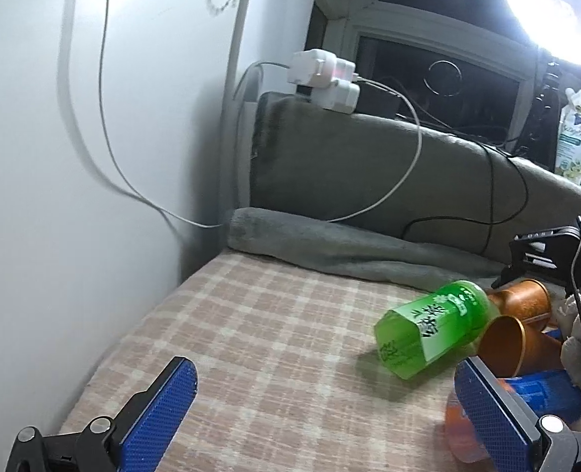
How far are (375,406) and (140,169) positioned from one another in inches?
11.94

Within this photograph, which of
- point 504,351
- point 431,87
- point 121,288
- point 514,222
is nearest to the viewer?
point 504,351

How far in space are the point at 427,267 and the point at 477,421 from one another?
0.302 metres

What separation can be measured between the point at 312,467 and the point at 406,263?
0.269 m

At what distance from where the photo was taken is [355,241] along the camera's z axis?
36.3 cm

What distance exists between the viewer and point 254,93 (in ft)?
1.459

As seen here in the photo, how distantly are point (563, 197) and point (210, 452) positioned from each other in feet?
1.565

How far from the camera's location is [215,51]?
0.338m

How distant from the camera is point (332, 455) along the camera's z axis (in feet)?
0.528

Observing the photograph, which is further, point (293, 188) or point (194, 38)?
point (293, 188)

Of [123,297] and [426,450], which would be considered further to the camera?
[123,297]

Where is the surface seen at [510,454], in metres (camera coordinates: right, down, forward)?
(0.056, 0.056, 0.050)

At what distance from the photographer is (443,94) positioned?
93.5 centimetres

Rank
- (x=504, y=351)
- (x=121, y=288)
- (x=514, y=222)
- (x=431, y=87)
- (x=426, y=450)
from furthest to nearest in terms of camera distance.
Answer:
(x=431, y=87), (x=514, y=222), (x=121, y=288), (x=504, y=351), (x=426, y=450)

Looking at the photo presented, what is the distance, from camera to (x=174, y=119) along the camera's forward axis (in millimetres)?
314

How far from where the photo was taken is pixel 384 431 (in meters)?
0.179

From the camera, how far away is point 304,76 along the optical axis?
0.348 metres

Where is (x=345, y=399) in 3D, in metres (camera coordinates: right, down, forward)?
(0.040, 0.122, 0.207)

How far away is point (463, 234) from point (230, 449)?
358mm

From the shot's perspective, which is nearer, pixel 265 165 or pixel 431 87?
pixel 265 165

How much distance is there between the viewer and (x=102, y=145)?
0.225 meters

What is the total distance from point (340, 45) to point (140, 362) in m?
1.080

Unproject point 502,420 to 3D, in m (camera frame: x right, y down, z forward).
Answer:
(0.057, 0.049, 0.058)
